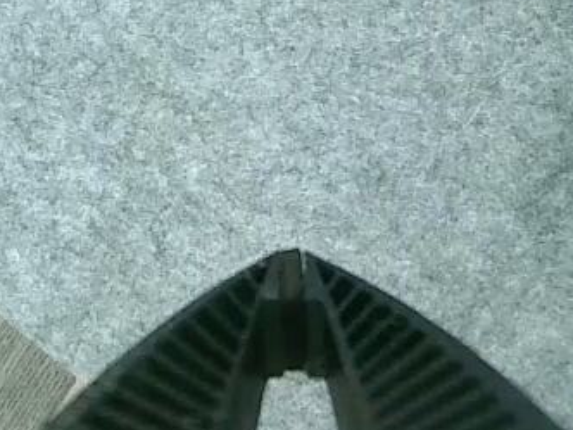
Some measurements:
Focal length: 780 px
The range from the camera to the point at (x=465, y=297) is two hundred forty-two millimetres.
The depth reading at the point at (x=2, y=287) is two hundred ninety-one millimetres.
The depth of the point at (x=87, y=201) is two hundred seventy-eight millimetres.
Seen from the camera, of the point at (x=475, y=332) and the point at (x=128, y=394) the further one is the point at (x=475, y=332).
